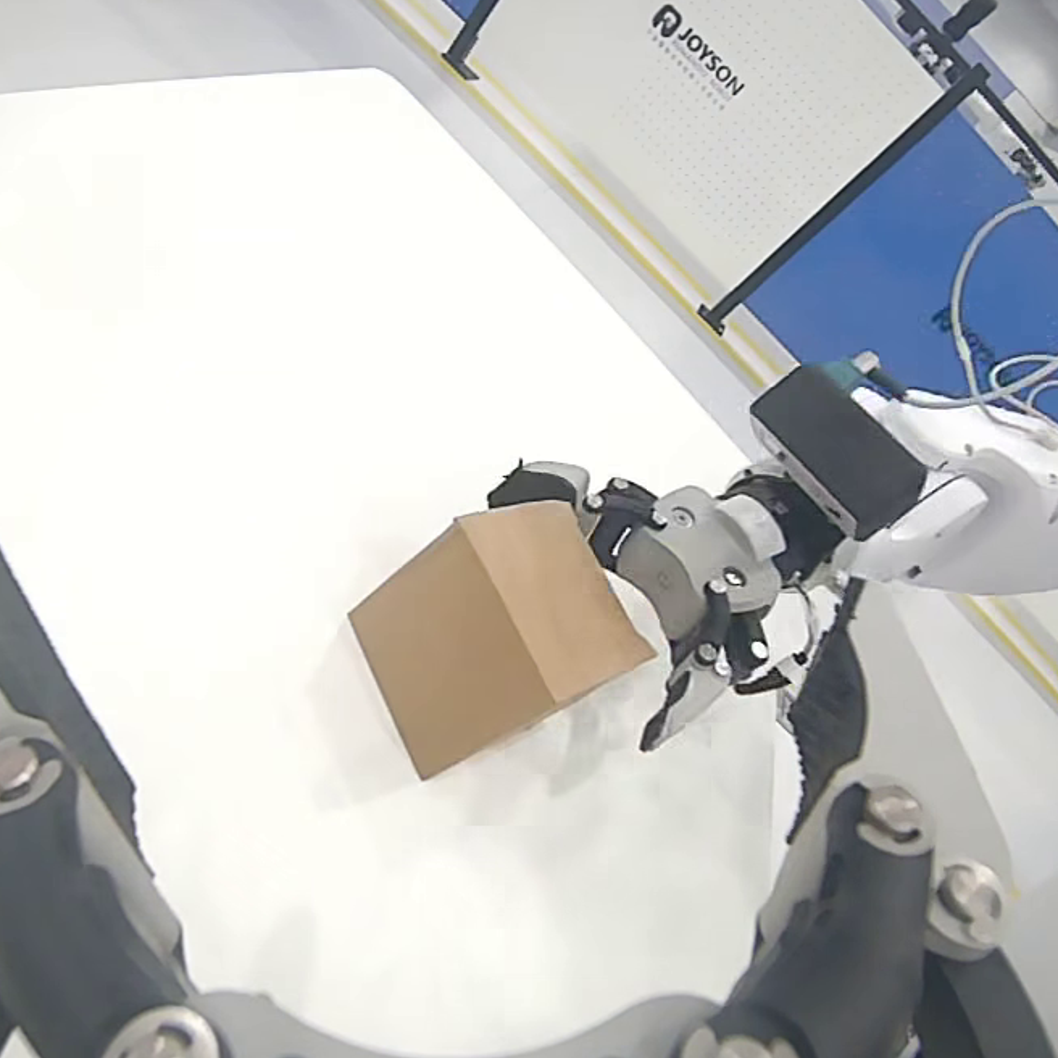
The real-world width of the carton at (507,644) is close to 0.105 meters.
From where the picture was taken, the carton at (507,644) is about 0.286 meters away.
